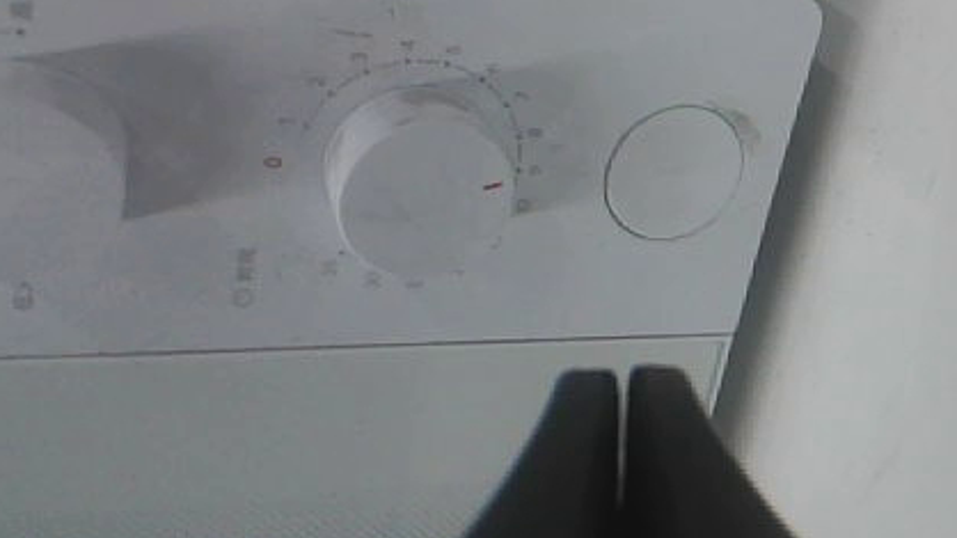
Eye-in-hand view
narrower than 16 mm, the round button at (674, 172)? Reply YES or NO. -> NO
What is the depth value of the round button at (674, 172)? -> The estimated depth of the round button at (674, 172) from the camera is 10.6 in.
